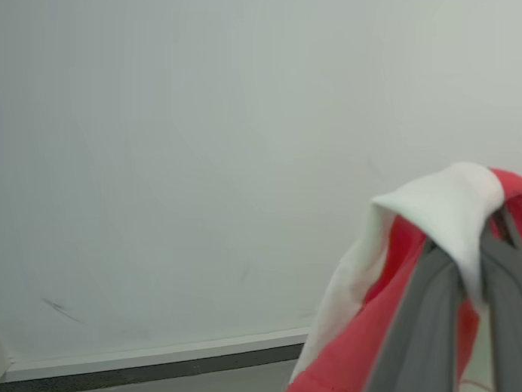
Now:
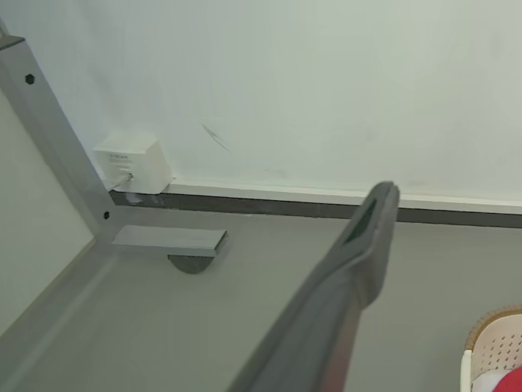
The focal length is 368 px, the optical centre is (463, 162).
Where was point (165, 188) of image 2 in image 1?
[1, 378]
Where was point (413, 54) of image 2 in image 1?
[281, 187]
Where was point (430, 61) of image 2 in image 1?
[301, 191]
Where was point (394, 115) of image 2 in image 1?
[270, 250]
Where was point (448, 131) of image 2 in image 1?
[334, 254]
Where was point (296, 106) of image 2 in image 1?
[153, 259]
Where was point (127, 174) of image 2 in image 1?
out of view
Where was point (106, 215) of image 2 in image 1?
out of view
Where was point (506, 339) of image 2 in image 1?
out of view
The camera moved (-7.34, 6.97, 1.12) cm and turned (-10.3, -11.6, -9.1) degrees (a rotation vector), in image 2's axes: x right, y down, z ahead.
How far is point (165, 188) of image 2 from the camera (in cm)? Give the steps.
Match in image 1: (1, 378)
Lens distortion: too large to triangulate
Depth ≈ 67.5 cm
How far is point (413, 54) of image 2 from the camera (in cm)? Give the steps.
Match in image 1: (281, 187)
Lens distortion: small
Corrected for the turn = (281, 187) rotated by (10.3, 11.6, 9.1) degrees = (368, 100)
Disparity in y = 100 − 54 = 46 px
Pixels from centre = 100 − 162 = -62 px
Depth = (focal length × move down − pixels from centre × move ahead) ÷ disparity = (368 × 6.97 − (-62) × 1.12) ÷ 46 = (2564.96 − (-69.44)) ÷ 46 = 2634.4 ÷ 46 = 57.3 cm
